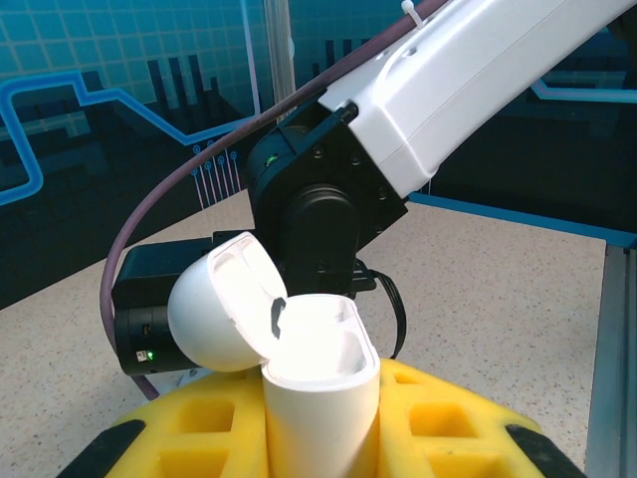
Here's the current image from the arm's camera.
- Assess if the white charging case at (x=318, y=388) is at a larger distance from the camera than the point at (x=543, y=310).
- No.
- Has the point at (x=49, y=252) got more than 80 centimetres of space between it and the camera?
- No.
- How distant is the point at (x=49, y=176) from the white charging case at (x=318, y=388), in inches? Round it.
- About 26 inches.
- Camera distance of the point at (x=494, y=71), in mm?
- Approximately 173 millimetres.
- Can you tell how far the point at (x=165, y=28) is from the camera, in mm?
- It's about 665 millimetres away.
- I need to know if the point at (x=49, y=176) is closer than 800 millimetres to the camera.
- Yes.
